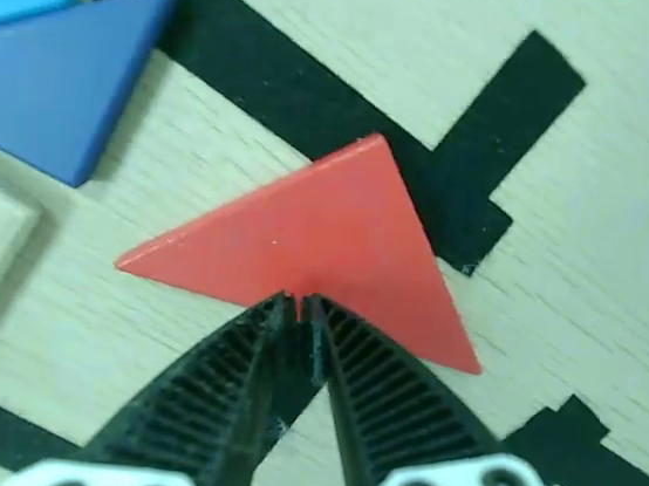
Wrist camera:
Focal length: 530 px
distance from the red triangle at (313, 253) to the spot at pixel (520, 176) (centimeters)? No need to be exact. Leave out the unit.
5

distance from the spot at pixel (619, 109) to the spot at pixel (262, 163) (centimeters)? No need to be exact. Leave out the unit.
9

distance from the spot at pixel (368, 425) to the spot at pixel (265, 298) (centimeters)? No need to be exact. Leave out the unit.
4

distance from the spot at pixel (595, 114) to the spot at pixel (615, 228) (centimeters)? No need to be exact. Leave out the unit.
3

